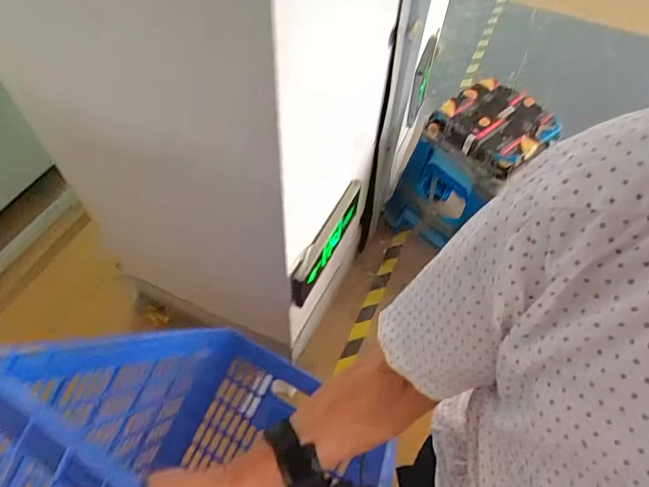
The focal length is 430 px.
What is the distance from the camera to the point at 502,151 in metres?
1.22

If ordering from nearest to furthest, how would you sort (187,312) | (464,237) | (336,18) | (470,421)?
(464,237)
(470,421)
(336,18)
(187,312)

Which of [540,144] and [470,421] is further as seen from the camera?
[540,144]

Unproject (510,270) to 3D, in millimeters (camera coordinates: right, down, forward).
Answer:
(104, 15, 243)

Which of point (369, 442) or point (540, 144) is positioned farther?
point (540, 144)

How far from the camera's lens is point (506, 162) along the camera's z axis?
1216 millimetres

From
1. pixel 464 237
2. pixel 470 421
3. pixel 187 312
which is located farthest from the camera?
pixel 187 312

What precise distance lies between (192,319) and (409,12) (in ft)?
4.06

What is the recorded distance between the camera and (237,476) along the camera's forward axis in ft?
1.31

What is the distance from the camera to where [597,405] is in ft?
0.71

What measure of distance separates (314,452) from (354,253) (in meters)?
1.36

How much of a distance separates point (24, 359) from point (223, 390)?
0.65 m

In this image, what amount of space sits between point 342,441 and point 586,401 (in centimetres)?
24.4

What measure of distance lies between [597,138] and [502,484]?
27.3 cm

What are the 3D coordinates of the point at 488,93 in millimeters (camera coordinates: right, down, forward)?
(511, -469, 1356)

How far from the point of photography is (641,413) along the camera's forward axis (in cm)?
20.0

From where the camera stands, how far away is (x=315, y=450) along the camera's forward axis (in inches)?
15.81

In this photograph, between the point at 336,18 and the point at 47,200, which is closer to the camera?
the point at 336,18

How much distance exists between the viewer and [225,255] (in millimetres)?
1004

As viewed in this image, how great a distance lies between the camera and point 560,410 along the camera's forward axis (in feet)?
0.77

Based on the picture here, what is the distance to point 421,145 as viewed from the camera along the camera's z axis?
1407 mm

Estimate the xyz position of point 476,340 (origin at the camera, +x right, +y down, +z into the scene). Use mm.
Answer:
(105, 67, 301)

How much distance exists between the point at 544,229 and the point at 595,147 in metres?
0.05
